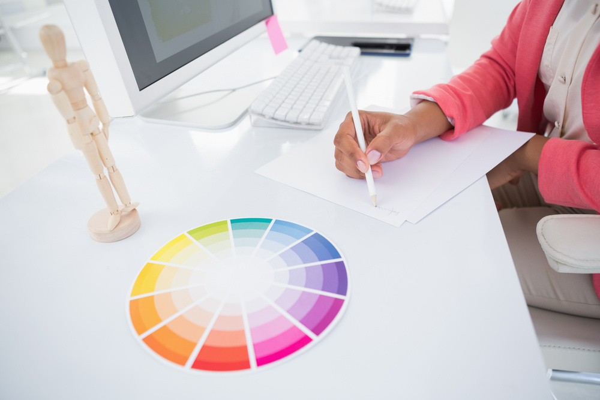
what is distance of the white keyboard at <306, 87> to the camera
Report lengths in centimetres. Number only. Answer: 83.3
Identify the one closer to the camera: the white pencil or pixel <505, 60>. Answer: white pencil
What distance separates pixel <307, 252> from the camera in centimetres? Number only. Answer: 52.4
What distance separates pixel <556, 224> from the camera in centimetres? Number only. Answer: 54.4
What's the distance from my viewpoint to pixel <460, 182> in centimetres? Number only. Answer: 60.3
